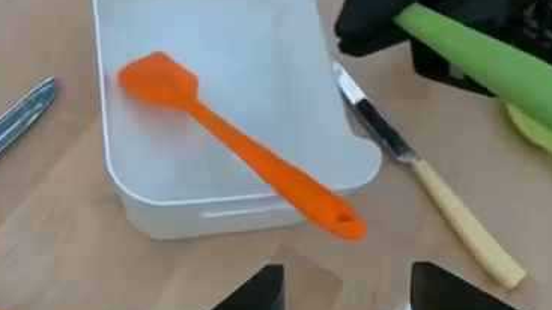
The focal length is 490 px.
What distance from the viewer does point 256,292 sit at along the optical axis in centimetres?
8.7

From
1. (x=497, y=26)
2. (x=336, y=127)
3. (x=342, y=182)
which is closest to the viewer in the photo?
(x=497, y=26)

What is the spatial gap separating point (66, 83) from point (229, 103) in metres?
0.11

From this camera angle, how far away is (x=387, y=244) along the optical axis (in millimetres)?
333

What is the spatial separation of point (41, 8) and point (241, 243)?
21.3 cm

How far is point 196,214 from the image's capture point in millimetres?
246

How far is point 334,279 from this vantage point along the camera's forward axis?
312mm

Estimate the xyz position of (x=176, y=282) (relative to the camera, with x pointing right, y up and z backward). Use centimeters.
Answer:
(-5.9, -7.6, -28.7)

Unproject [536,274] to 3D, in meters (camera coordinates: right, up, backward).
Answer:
(0.198, -0.091, -0.354)

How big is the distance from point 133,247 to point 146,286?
25mm

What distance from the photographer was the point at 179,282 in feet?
0.94

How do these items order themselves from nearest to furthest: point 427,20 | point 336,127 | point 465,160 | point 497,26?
point 427,20 → point 497,26 → point 336,127 → point 465,160

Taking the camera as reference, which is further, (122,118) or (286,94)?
(286,94)

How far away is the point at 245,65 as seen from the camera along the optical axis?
1.209 feet

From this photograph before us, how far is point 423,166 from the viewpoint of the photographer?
363mm

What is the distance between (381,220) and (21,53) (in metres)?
0.27

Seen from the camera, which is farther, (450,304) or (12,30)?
(12,30)

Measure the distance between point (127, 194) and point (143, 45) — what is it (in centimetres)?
16.6

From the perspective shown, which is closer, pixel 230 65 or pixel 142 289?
pixel 142 289

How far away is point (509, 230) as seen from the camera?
0.36m

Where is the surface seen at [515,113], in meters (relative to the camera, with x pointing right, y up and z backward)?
(0.203, 0.035, -0.408)

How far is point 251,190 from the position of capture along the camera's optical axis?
324 millimetres
